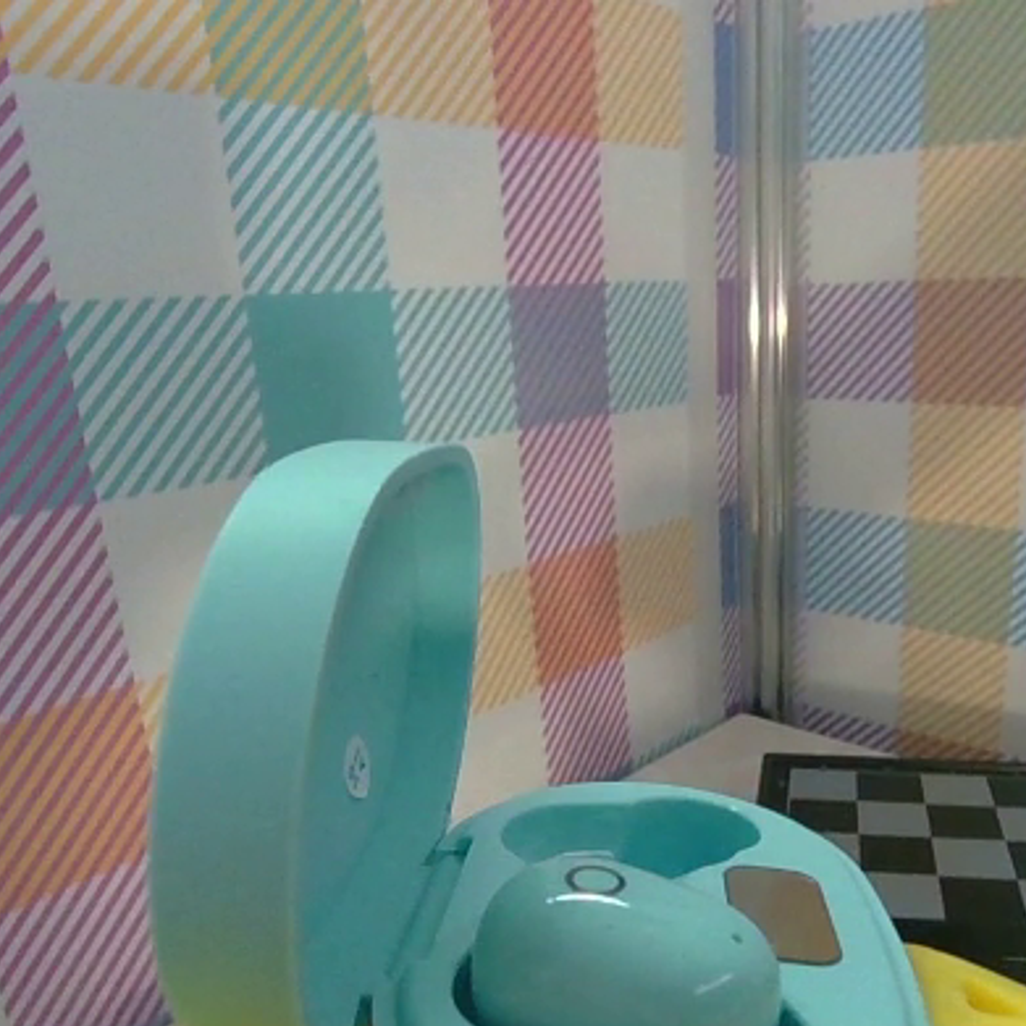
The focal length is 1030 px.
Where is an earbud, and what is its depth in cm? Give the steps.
Location: (612, 964)
Opposite edges: (480, 923), (775, 1025)
Apparent size = sqrt((775 - 480)^2 + (1025 - 923)^2) = 312 px
True size ≈ 2.0 cm
Distance from the camera = focal length * true size / apparent size = 1030 * 2.0 / 312 = 6.6 cm
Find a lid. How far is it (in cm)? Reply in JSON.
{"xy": [308, 667], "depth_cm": 5.3}
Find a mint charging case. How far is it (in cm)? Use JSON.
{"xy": [360, 680], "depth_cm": 8.2}
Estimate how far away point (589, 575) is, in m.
0.732
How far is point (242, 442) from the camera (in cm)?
51.5
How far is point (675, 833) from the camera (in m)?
0.103
